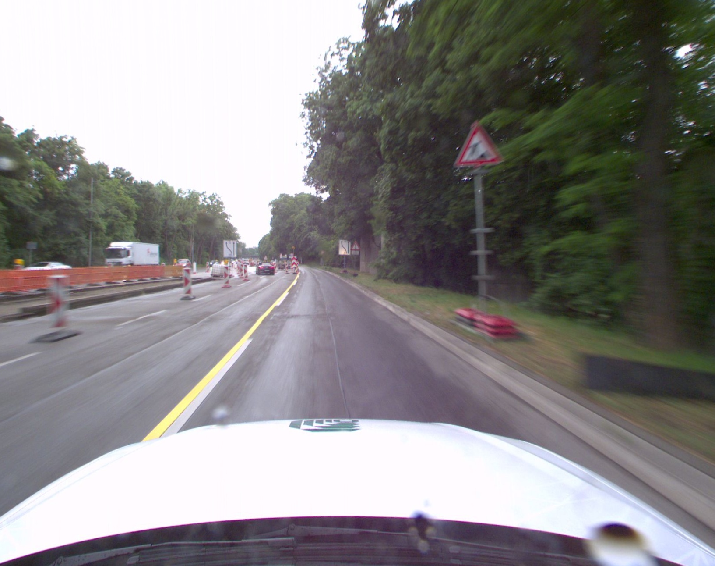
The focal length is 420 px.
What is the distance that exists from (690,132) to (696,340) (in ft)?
21.7

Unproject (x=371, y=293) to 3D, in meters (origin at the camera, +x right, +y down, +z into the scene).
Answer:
(0.47, 0.39, 17.24)

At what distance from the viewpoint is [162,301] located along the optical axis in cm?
1520

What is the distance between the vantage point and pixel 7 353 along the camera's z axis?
6758mm

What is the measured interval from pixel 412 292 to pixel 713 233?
30.5ft

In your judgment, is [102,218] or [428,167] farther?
[102,218]

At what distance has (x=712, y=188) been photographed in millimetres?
8856

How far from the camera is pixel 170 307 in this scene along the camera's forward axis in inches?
535

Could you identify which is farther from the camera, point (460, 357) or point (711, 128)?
point (711, 128)

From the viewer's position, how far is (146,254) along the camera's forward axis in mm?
48887

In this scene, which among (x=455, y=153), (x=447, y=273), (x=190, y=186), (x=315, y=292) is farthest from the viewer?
(x=190, y=186)

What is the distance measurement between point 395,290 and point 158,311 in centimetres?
937

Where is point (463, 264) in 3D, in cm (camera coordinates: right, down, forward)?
(537, -101, 2274)

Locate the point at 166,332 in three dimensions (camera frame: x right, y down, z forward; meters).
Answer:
(-4.10, 1.05, 8.75)

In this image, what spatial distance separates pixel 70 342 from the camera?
7.69 metres

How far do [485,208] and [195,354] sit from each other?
437 inches

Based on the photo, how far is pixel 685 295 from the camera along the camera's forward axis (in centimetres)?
914

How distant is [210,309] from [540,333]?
9230mm

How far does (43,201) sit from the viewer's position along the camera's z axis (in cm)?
3927

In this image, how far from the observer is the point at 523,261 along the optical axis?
14549 millimetres

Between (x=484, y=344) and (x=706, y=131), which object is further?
(x=706, y=131)

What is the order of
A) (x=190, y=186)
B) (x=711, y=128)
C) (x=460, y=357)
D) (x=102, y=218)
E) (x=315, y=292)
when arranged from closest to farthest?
(x=460, y=357), (x=711, y=128), (x=315, y=292), (x=102, y=218), (x=190, y=186)

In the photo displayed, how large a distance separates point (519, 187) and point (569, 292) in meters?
3.57
